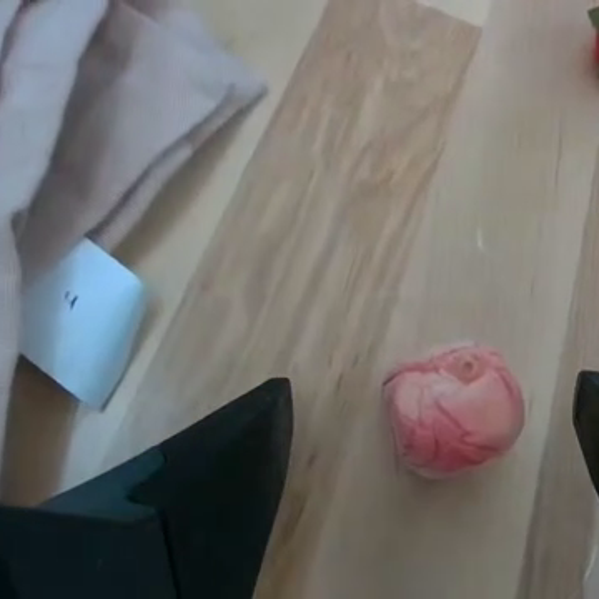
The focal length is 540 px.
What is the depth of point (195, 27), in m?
0.137
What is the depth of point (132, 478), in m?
0.065
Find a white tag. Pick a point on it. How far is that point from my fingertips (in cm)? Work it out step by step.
Where the fingertips would meet: at (431, 399), depth ~ 11.0 cm
White tag: at (82, 305), depth ~ 10.7 cm
Forward = object depth - fingertip depth = 10.7 - 11.0 = -0.3 cm
Right of the fingertips ~ -7.0 cm
Down from the fingertips ~ -1.9 cm
Straight-line distance = sqrt(forward**2 + right**2 + down**2) = sqrt((-0.3)**2 + (-7.0)**2 + (-1.9)**2) = 7.3 cm
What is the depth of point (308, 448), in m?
0.116
